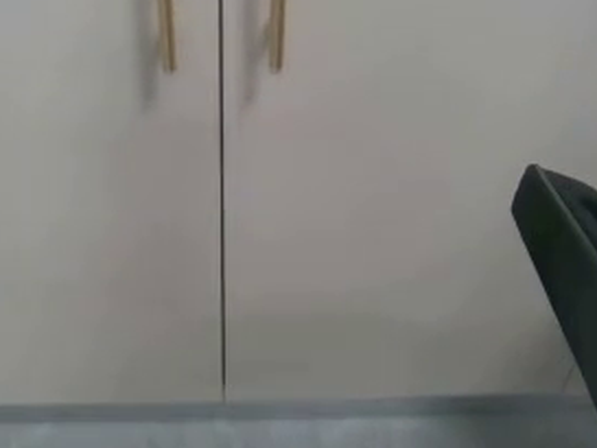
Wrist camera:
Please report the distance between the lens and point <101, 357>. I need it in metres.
0.795 m
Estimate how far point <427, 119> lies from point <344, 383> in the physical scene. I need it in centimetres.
37.7 cm
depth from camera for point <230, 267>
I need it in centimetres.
72.0 cm
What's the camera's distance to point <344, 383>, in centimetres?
87.2 cm
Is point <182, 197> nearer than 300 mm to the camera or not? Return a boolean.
False
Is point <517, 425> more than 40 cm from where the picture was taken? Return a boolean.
True
